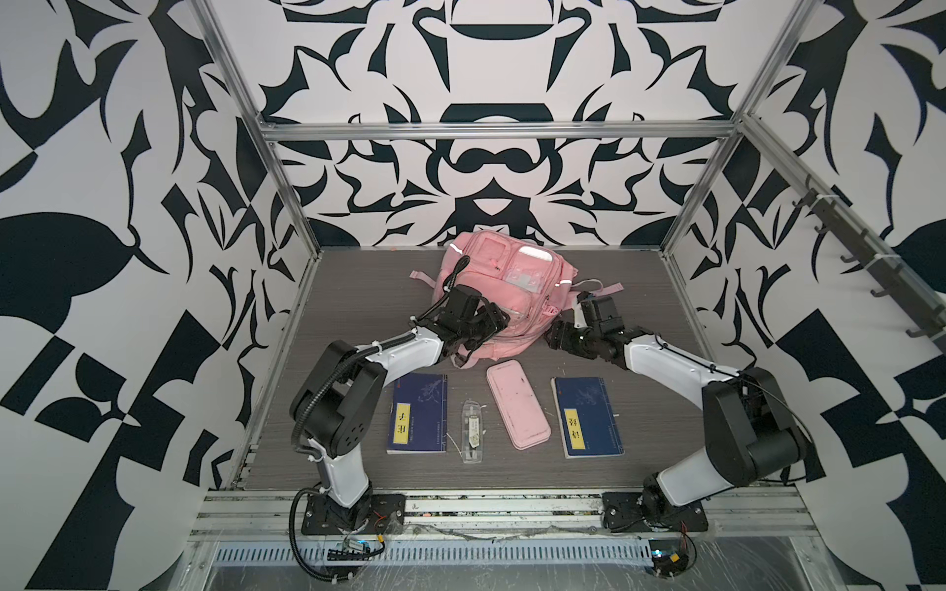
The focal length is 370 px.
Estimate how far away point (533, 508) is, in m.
0.766
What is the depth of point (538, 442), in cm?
83.2
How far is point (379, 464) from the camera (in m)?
0.825
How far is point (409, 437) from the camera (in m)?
0.838
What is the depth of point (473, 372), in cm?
95.3
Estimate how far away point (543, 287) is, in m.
1.078
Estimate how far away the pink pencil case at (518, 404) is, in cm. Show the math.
Real size ≈ 9.7 cm
Edges: (500, 413), (536, 394)
Size in the image = √((536 − 500)² + (413 − 394)²) = 41 px
Distance from the camera = focal length × real size / size in the image = 370 × 9.7 / 41 = 87.5 cm
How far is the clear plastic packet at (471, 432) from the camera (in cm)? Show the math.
Real size ≈ 14.3 cm
Edges: (471, 399), (471, 465)
Size in the image = 465 − 399 = 66 px
Distance from the camera = focal length × real size / size in the image = 370 × 14.3 / 66 = 80.2 cm
